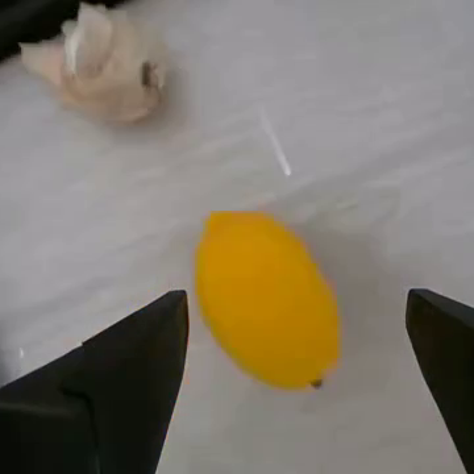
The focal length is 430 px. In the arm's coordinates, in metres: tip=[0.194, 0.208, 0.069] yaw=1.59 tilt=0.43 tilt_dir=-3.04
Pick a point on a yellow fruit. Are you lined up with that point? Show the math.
Yellow fruit: pixel (266, 302)
Spot straight below the gripper: (291, 307)
Offset right in the image ~ -0.008 m
Offset up in the image ~ 0.001 m
Image right, in the arm's axes = (cos(yaw), sin(yaw)) = (cos(1.59), sin(1.59)) = (-0.019, 1.000)
Image up, in the arm's axes = (-sin(yaw), cos(yaw)) = (-1.000, -0.019)
Move = offset right * image right + offset up * image up = -0.008 * (-0.019, 1.000) + 0.001 * (-1.000, -0.019) = (-0.001, -0.008) m
New position = tip + move = (0.194, 0.208) + (-0.001, -0.008) = (0.193, 0.200) m
Distance to move = sqrt((-0.001)**2 + (-0.008)**2) = 0.008 m
Lined up (within 0.02 m)? 0.008 < 0.02, so yes
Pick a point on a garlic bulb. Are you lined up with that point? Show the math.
Garlic bulb: pixel (102, 65)
Spot straight below the gripper: (291, 307)
Offset right in the image ~ -0.064 m
Offset up in the image ~ 0.084 m
Image right, in the arm's axes = (cos(yaw), sin(yaw)) = (cos(1.59), sin(1.59)) = (-0.019, 1.000)
Image up, in the arm's axes = (-sin(yaw), cos(yaw)) = (-1.000, -0.019)
Move = offset right * image right + offset up * image up = -0.064 * (-0.019, 1.000) + 0.084 * (-1.000, -0.019) = (-0.083, -0.066) m
New position = tip + move = (0.194, 0.208) + (-0.083, -0.066) = (0.111, 0.142) m
Distance to move = sqrt((-0.083)**2 + (-0.066)**2) = 0.106 m
Lined up (within 0.02 m)? 0.106 >= 0.02, so no
